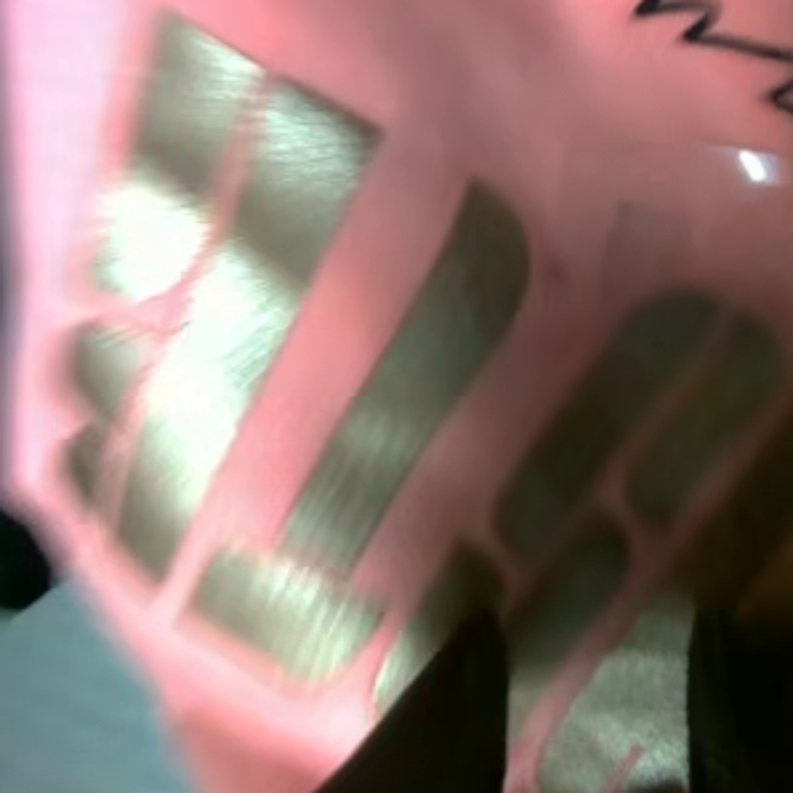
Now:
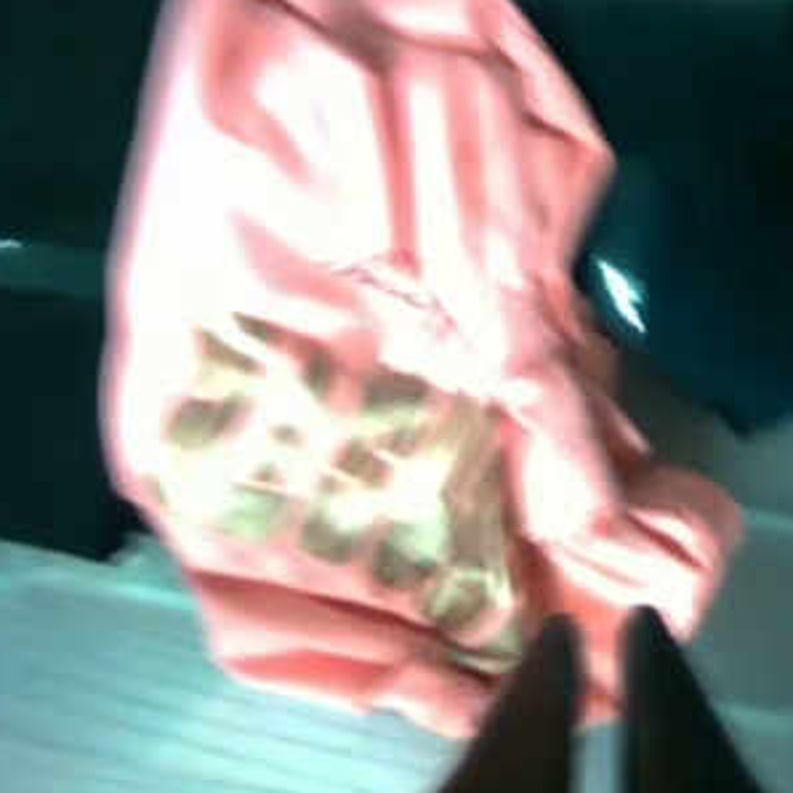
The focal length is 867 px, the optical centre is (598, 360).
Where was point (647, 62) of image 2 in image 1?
out of view
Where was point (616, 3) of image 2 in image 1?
out of view
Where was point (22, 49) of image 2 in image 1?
out of view
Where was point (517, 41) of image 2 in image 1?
out of view
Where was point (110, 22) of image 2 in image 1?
out of view
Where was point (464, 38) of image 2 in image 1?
out of view
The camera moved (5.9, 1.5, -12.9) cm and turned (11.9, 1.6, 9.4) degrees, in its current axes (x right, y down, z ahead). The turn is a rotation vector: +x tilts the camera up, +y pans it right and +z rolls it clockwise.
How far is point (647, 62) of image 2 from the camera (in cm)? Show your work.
In image 1: out of view, so can't triangulate
Depth ≈ 26.8 cm
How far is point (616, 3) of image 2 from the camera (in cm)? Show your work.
In image 1: out of view, so can't triangulate
Depth ≈ 27.5 cm
